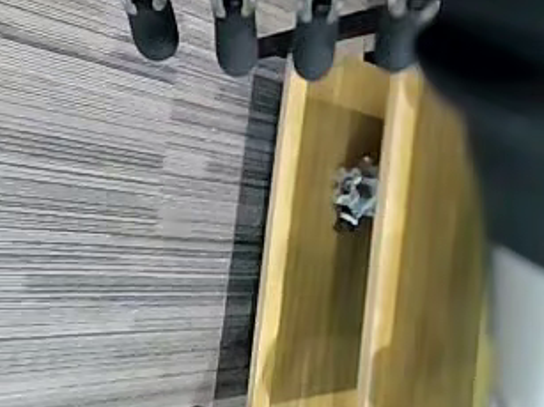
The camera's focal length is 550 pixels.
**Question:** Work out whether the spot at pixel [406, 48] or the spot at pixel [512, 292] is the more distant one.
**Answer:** The spot at pixel [406, 48]

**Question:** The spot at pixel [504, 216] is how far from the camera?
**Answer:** Around 3.1 inches

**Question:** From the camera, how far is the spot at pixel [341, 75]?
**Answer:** Around 30.4 inches

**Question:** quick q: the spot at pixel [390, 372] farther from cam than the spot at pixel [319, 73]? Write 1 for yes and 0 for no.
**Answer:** 1

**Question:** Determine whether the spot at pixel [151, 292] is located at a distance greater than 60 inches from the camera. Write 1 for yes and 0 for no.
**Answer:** 0

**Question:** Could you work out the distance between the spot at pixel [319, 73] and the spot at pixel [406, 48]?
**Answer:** Around 1.5 inches

